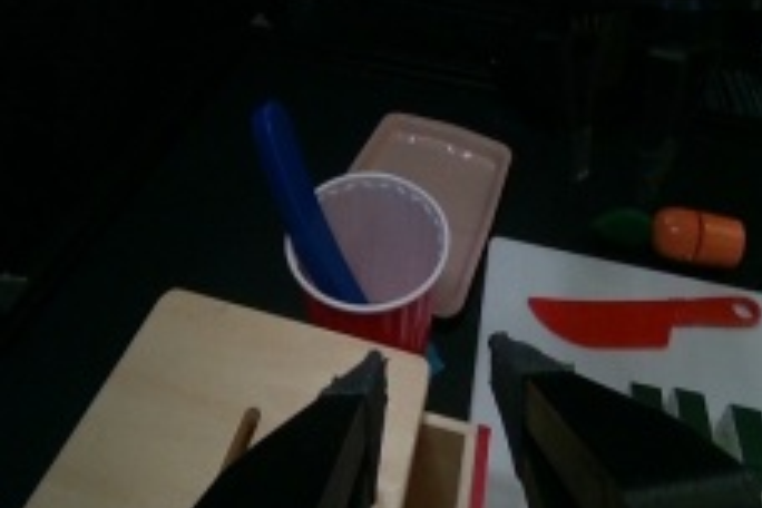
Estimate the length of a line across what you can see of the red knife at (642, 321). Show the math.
Physical size ≈ 18.3 cm
Edges: (543, 323), (760, 319)
Apparent size = √((760 − 543)² + (323 − 319)²) = 217 px
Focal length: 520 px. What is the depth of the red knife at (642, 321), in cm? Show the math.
Depth = focal length × physical size / apparent size = 520 × 18.3 / 217 = 43.9 cm
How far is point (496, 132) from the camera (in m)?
0.58
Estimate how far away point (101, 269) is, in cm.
42.9
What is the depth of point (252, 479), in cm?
8.3
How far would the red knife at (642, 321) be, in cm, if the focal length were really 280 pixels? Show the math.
Depth = focal length × physical size / apparent size = 280 × 18.3 / 217 = 23.6 cm
